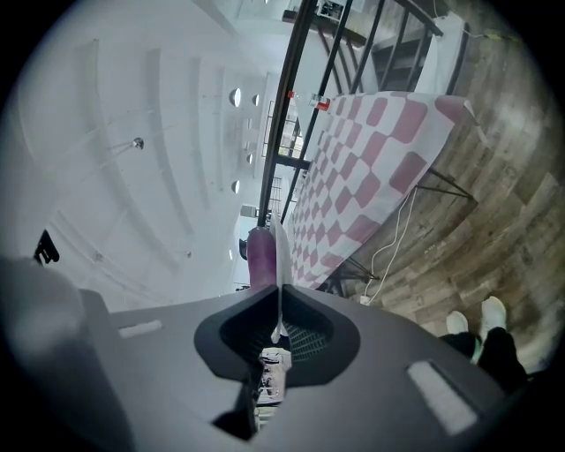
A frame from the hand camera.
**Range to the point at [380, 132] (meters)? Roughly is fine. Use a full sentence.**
In this image, the depth of the point at [380, 132] is roughly 0.25 meters.

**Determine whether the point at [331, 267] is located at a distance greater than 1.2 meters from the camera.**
No

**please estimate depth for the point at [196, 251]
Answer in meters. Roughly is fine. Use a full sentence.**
Along the camera's viewing axis, the point at [196, 251] is 4.23 meters out.

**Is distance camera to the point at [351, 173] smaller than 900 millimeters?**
Yes

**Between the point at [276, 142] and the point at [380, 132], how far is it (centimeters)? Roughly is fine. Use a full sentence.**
In the real scene, the point at [380, 132] and the point at [276, 142] are separated by 69 centimeters, point to point.

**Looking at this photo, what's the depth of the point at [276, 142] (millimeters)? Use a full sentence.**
From the lens, the point at [276, 142] is about 803 millimeters away.

